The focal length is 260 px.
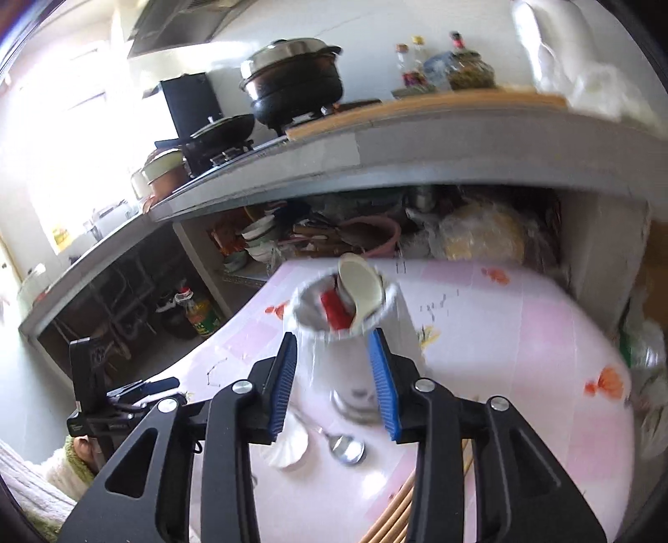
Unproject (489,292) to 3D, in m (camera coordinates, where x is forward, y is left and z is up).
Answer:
(0.387, -0.277, -0.029)

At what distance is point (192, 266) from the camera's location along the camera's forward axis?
1.49 m

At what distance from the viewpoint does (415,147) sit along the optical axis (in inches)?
11.85

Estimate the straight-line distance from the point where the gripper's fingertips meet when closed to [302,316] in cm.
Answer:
11.4

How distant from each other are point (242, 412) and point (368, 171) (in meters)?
0.36

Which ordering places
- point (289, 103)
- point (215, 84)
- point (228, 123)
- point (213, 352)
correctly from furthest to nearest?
point (215, 84) → point (228, 123) → point (289, 103) → point (213, 352)

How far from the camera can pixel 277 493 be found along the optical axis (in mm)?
221

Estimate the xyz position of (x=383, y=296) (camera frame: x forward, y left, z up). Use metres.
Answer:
(0.231, -0.048, -0.019)

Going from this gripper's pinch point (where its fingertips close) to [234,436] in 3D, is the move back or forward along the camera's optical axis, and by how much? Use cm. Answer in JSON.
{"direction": "back", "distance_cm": 7.4}

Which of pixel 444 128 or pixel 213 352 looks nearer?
pixel 444 128

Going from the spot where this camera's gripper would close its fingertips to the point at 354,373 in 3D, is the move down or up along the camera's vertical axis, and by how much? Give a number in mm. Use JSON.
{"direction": "down", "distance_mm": 50}

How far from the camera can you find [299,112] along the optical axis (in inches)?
22.38

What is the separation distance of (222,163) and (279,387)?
31.76 inches

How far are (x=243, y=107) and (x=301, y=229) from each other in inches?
32.33

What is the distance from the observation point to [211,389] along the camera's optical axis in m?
0.39

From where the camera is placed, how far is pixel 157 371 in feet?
3.79

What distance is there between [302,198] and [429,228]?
78.0 cm

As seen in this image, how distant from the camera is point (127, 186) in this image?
1299 millimetres

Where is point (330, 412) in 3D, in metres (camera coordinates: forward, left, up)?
(0.311, 0.001, -0.183)

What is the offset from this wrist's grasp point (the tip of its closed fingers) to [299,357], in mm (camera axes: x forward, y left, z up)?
(114, 32, -44)

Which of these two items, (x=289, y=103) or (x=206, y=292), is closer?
(x=289, y=103)

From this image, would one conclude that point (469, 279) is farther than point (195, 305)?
No

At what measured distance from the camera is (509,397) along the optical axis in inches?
9.30

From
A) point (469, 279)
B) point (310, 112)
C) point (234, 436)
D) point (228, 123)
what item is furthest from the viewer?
point (228, 123)

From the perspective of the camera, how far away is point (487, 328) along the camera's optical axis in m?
0.33

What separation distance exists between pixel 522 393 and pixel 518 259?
0.32 metres

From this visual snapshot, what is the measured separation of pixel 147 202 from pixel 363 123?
1.15 meters
